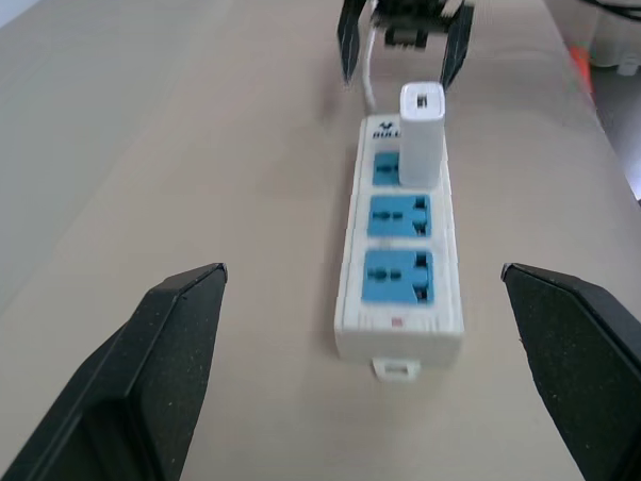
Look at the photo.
Input: Depth-wise, how much farther is the point at (388,158) than the point at (569,343)?
Output: Depth-wise, the point at (388,158) exceeds the point at (569,343) by 18.7 centimetres.
Input: From where this photo was taken, how far away is the point at (162,351)?
Output: The depth of the point at (162,351) is 6.6 centimetres.
Input: Tell me if the point at (381,159) is beyond 58 centimetres from the camera. Answer yes or no.
Output: no
